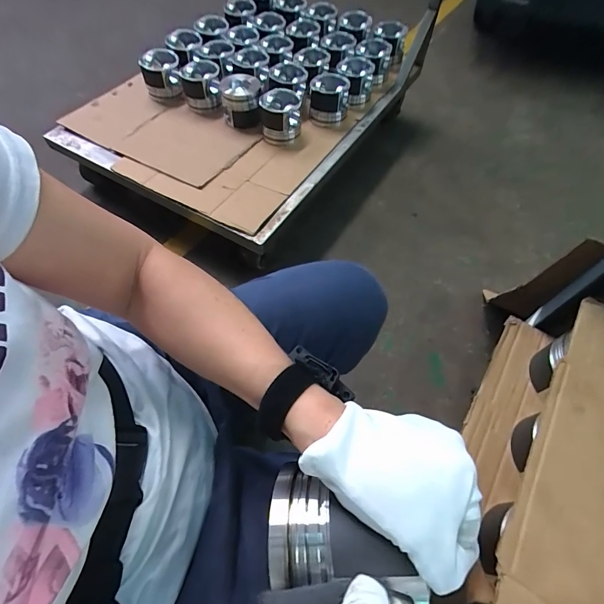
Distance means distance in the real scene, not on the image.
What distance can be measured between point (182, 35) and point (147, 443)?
114.4 cm

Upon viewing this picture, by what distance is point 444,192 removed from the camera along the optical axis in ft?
3.631

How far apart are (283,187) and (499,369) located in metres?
0.623

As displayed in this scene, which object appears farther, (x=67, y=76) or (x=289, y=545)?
(x=67, y=76)

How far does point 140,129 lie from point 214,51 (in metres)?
0.316

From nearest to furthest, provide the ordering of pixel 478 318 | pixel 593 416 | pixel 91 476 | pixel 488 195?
pixel 91 476 → pixel 593 416 → pixel 478 318 → pixel 488 195

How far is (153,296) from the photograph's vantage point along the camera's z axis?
0.903 feet

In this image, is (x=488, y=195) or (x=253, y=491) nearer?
(x=253, y=491)

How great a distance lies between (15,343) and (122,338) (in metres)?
0.225

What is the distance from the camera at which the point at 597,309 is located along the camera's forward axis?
497 millimetres

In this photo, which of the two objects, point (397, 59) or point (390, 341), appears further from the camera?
point (397, 59)

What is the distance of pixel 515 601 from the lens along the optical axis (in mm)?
323

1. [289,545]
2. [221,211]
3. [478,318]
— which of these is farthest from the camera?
[478,318]

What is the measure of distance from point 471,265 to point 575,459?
731mm

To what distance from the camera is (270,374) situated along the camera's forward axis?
0.252 meters

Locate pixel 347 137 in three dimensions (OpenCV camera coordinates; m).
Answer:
(0.129, -0.470, 1.027)

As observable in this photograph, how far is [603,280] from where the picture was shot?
1.586ft

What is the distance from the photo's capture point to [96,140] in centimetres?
92.7

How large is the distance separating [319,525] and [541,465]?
0.913 ft

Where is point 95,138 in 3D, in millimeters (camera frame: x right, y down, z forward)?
(-531, -423, 926)

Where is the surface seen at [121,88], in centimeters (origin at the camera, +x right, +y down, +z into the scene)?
(-52.2, -61.7, 104.0)

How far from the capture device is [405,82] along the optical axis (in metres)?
1.271

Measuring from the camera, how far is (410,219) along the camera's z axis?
1.152 metres
